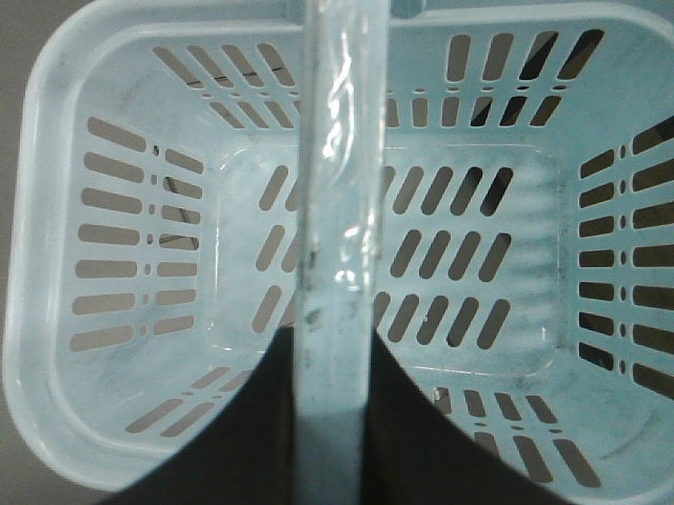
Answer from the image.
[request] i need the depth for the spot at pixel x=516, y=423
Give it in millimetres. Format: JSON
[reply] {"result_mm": 254}
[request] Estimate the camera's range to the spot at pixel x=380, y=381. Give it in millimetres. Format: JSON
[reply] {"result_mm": 91}
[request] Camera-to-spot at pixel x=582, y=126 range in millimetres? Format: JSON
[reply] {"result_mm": 278}
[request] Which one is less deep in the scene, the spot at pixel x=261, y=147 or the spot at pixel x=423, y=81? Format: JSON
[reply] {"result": "spot at pixel x=423, y=81"}
